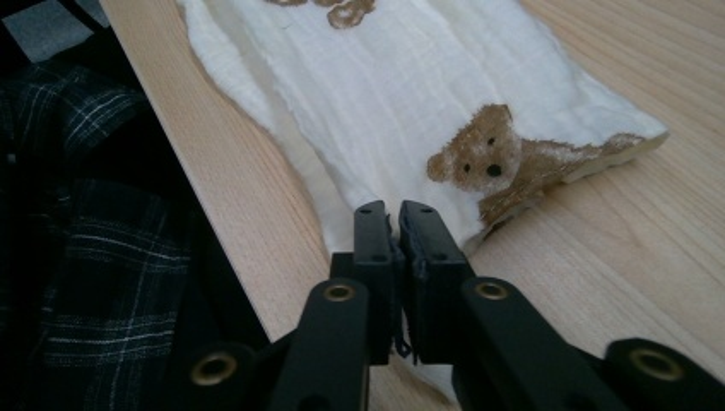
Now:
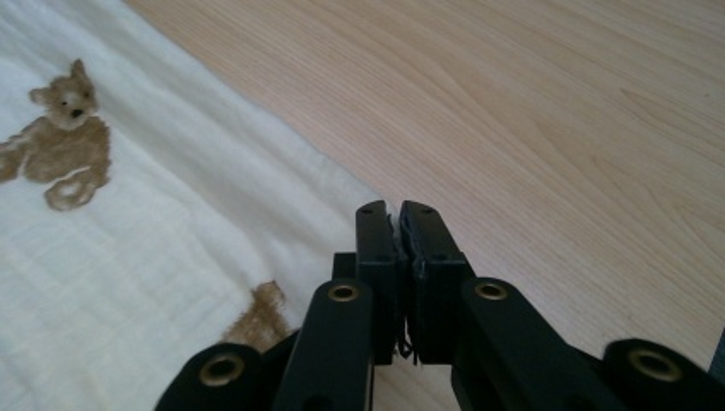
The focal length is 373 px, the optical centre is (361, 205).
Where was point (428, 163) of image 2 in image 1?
out of view
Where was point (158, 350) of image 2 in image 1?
[616, 93]
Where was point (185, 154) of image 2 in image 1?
out of view
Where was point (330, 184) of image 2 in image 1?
out of view
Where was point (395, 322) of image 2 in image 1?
on the gripper
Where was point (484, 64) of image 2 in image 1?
out of view
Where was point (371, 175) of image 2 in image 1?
out of view
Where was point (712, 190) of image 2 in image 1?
out of view
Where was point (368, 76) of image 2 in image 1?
out of view
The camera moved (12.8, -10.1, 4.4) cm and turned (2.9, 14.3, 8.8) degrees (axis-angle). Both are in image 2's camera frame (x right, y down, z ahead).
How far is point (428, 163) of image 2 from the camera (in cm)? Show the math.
In image 1: out of view, so can't triangulate
Estimated depth ≈ 17.5 cm
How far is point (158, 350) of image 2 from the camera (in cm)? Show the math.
In image 1: (616, 93)
Lens distortion: small
With the camera's turn undone = (616, 93) rotated by (-2.9, -14.3, -8.8) degrees = (480, 99)
Disparity in x = 480 - 158 = 322 px
Pixels from centre = 480 - 361 = 119 px
Depth = (focal length · move right - pixels from centre · move ahead) / disparity = (373 · 12.8 - 119 · 4.4) / 322 = (4774.4 - 523.6) / 322 = 4250.8 / 322 = 13.2 cm
